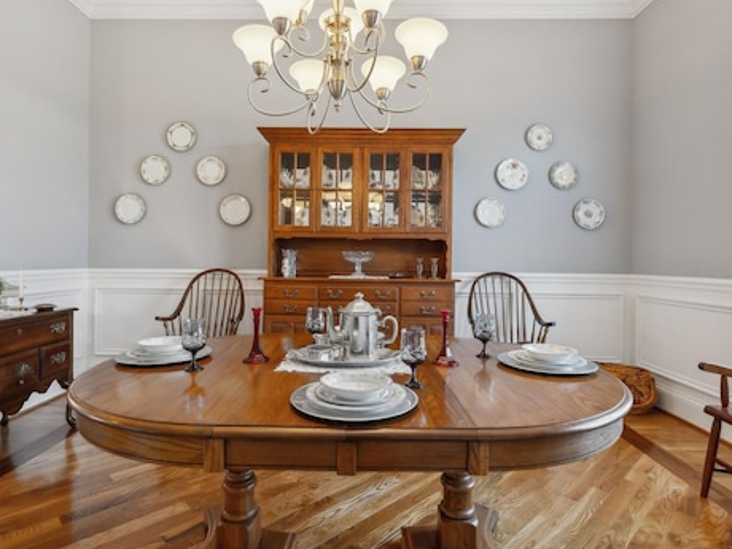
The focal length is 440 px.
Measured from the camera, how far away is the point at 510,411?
1089mm

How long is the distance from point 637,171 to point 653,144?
0.26 meters

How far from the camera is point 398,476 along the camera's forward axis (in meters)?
2.18

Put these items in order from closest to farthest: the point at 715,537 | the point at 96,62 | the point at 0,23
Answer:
the point at 715,537 < the point at 0,23 < the point at 96,62

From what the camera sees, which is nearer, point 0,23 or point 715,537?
point 715,537

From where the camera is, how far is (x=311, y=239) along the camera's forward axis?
3.66m

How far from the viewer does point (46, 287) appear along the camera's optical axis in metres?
3.25

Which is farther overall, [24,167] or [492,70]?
[492,70]

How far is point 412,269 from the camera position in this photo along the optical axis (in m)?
3.64

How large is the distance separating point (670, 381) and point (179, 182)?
4128 mm

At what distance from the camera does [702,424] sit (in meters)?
2.90

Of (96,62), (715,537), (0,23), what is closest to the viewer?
(715,537)

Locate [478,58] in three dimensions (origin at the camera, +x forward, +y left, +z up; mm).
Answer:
(3690, -945, 1832)

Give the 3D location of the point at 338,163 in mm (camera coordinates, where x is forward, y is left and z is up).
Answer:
(3301, 214, 847)

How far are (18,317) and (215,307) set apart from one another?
150cm

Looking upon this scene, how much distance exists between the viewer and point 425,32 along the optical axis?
1.75 m

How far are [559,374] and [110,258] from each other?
365 centimetres

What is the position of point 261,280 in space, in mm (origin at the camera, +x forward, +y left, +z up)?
(3546, 853, -50)

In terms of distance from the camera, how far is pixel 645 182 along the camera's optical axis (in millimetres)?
3521

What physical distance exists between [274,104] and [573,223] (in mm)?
2726

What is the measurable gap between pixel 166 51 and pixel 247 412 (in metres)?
3.72

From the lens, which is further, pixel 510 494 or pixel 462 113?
pixel 462 113

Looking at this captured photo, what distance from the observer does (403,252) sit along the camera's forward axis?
3.66m
